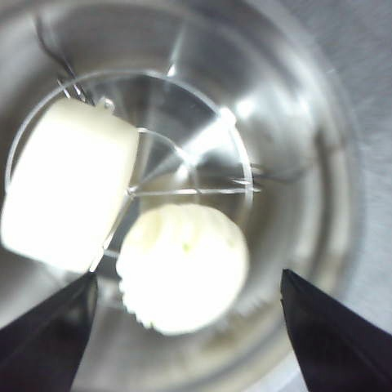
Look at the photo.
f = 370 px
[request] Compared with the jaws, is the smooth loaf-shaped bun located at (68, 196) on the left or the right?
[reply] Easy: left.
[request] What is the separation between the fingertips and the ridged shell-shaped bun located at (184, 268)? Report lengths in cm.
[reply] I'd put it at 1.4 centimetres.
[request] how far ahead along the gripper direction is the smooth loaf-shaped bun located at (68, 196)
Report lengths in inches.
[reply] I'd say 0.7 inches.
